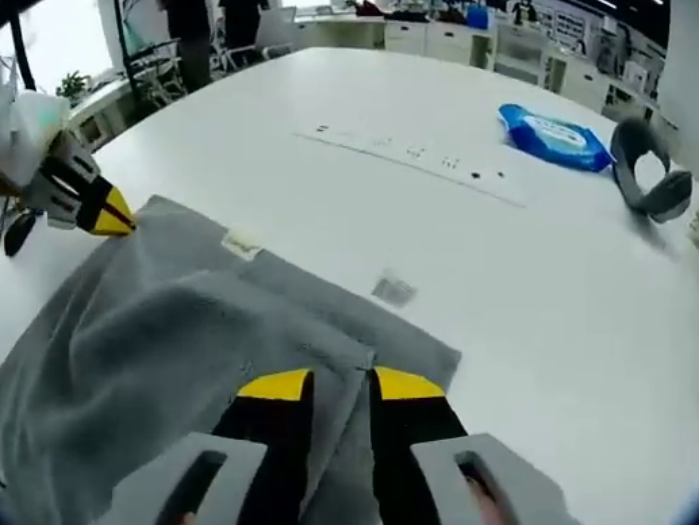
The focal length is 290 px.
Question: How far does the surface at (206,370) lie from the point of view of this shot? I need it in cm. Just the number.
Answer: 14.3

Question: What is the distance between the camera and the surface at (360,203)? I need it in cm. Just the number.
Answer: 24.3

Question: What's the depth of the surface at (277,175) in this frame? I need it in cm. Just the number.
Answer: 27.6

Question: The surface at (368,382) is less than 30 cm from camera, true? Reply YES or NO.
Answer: YES

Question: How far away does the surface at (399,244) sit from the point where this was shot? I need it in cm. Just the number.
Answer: 21.3

